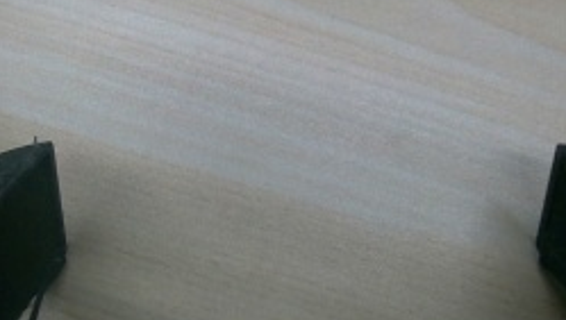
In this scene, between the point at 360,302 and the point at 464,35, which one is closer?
the point at 360,302

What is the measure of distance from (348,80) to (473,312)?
0.178 ft

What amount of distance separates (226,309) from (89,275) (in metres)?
0.028

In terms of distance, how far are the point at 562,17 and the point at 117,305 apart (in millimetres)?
122

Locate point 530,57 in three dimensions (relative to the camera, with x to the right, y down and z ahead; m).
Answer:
(0.058, -0.024, 0.119)

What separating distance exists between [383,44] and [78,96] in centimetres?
7.2

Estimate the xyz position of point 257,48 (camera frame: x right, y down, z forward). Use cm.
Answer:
(-0.6, -2.7, 11.6)

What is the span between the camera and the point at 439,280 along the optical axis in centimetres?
10.0

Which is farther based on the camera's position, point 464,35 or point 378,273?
point 464,35

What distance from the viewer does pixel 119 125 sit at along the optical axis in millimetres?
108

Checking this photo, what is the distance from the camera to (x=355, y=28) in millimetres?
119

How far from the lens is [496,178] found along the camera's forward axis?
10.7 cm

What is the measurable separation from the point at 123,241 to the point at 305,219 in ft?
0.121

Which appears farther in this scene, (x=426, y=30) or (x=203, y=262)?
(x=426, y=30)

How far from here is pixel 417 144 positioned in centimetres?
10.9

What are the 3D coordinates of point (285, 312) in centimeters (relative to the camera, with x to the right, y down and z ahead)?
(0.0, 2.9, 9.6)

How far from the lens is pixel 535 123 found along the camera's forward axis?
112mm

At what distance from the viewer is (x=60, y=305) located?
9.4 centimetres

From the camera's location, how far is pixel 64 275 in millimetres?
96

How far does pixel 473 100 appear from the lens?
0.114m

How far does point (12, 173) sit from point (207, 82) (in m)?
0.052
